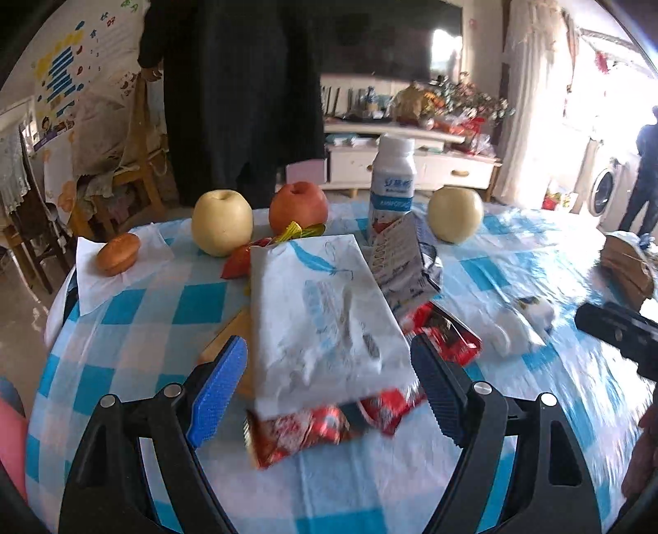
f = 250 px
The distance from the camera to the spot at pixel (292,468) comes out to 12.6 cm.
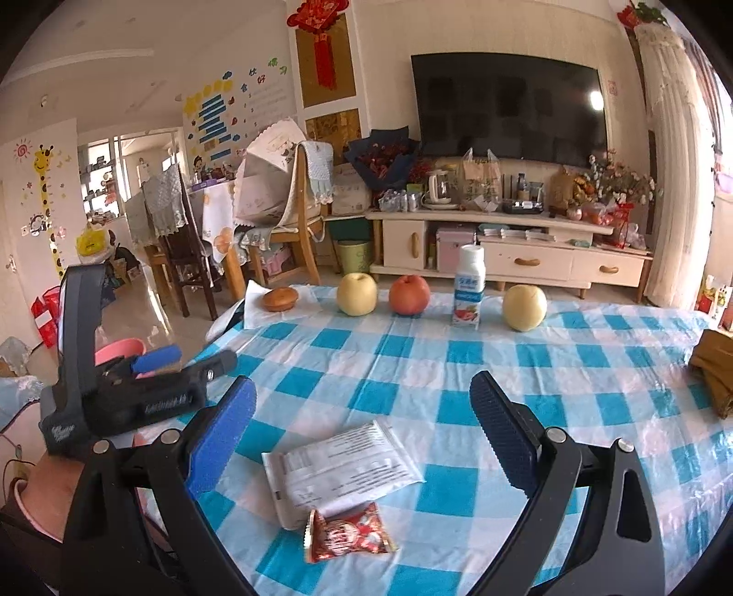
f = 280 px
The distance from the camera to the spot at pixel (361,403) comes out to 33.1 cm.
